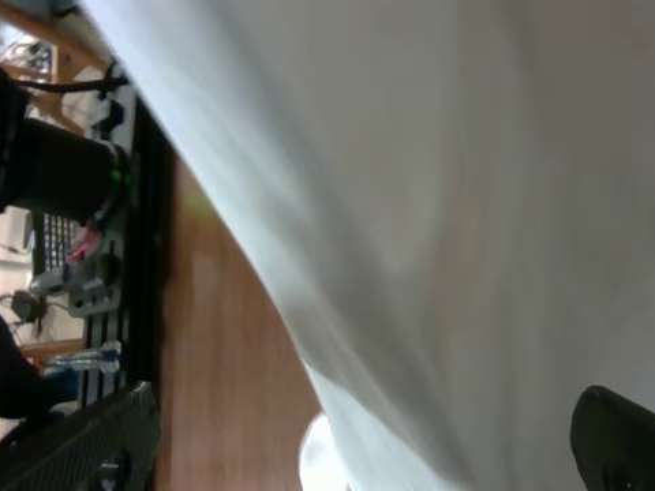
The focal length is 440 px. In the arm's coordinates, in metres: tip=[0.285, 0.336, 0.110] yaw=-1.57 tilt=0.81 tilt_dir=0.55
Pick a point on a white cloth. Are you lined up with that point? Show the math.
White cloth: pixel (501, 172)
Where the gripper would land if lowered vertically: (496, 379)
Error right in the image ~ 0.008 m
Error up in the image ~ 0.097 m
Image right, in the arm's axes = (cos(yaw), sin(yaw)) = (cos(-1.57), sin(-1.57)) = (0.001, -1.000)
Image up, in the arm's axes = (-sin(yaw), cos(yaw)) = (1.000, 0.001)
Move = error right * image right + error up * image up = 0.008 * (0.001, -1.000) + 0.097 * (1.000, 0.001) = (0.097, -0.008) m
New position = tip + move = (0.285, 0.336) + (0.097, -0.008) = (0.382, 0.328) m
Distance to move = sqrt(0.097**2 + (-0.008)**2) = 0.097 m
Lined up (within 0.02 m)? 0.097 >= 0.02, so no
